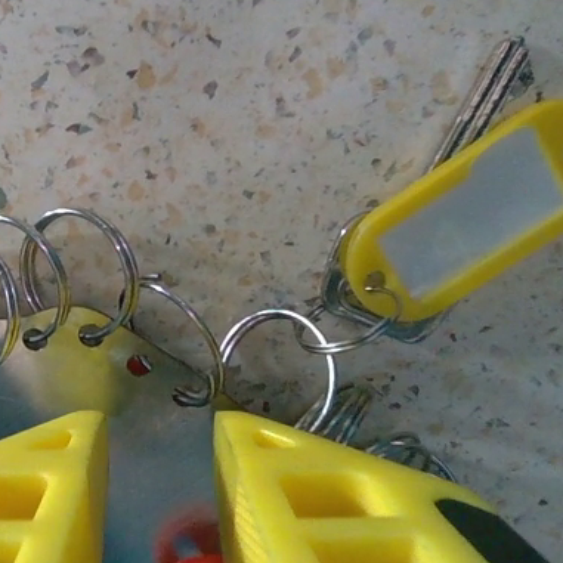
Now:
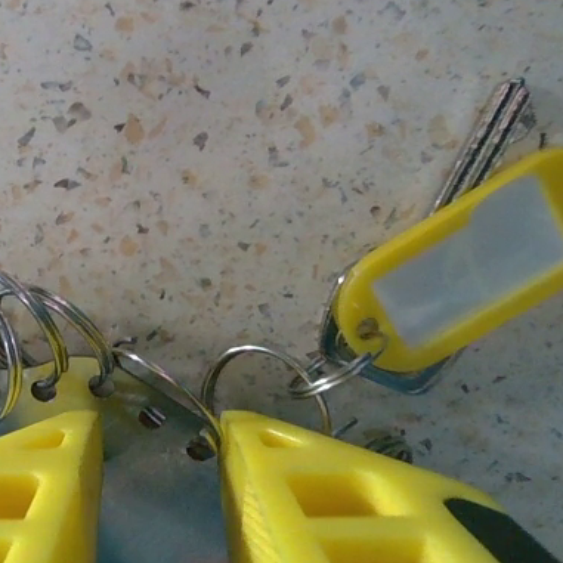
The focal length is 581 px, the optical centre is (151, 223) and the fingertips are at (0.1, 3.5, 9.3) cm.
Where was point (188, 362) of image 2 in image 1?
[190, 307]
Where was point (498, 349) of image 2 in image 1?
[486, 300]
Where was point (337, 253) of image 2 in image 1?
[338, 203]
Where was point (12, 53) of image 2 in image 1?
out of view
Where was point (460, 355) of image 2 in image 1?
[454, 306]
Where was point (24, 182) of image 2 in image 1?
[36, 125]
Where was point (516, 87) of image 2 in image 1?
[516, 46]
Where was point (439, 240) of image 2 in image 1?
[441, 193]
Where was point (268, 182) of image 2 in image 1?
[274, 132]
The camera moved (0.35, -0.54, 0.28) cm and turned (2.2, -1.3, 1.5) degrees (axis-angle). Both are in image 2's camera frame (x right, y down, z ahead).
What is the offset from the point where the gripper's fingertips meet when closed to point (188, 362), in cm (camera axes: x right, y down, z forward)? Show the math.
In image 1: (190, 307)
Lens distortion: small
Without the rotation = (190, 307) rotated by (-2.2, 1.3, -1.5) degrees = (206, 329)
Shift in y = 329 - 362 = -33 px
Pixels from centre = 329 - 223 = 106 px
Depth = (focal length * move down - pixels from centre * move ahead) / shift = (581 * (-0.54) - 106 * 0.28) / (-33) = (-313.74 - 29.68) / (-33) = -343.42 / (-33) = 10.4 cm
Right of the camera = (x - centre x) * depth / focal length = (188 - 151) * 10.4 / 581 = 0.7 cm
Down from the camera = (y - centre y) * depth / focal length = (362 - 223) * 10.4 / 581 = 2.5 cm
From the fingertips = (right, down, depth) - fingertips = (0.7, 2.5, 10.4) - (0.1, 3.5, 9.3) = (0.6, -1.0, 1.1) cm
Is that point where the fingertips would close? maybe
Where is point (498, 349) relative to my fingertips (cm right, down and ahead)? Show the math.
In image 1: (486, 300)
Lens distortion: small
Without the rotation = (486, 300) rotated by (-2.2, 1.3, -1.5) degrees = (508, 315)
Shift in y = 315 - 349 = -34 px
Pixels from centre = 315 - 223 = 92 px
Depth = (focal length * move down - pixels from centre * move ahead) / shift = (581 * (-0.54) - 92 * 0.28) / (-34) = (-313.74 - 25.76) / (-34) = -339.5 / (-34) = 10.0 cm
Right of the camera = (x - centre x) * depth / focal length = (498 - 151) * 10.0 / 581 = 6.0 cm
Down from the camera = (y - centre y) * depth / focal length = (349 - 223) * 10.0 / 581 = 2.2 cm
From the fingertips = (right, down, depth) - fingertips = (6.0, 2.2, 10.0) - (0.1, 3.5, 9.3) = (5.9, -1.3, 0.7) cm
Is that point where the fingertips would close? no
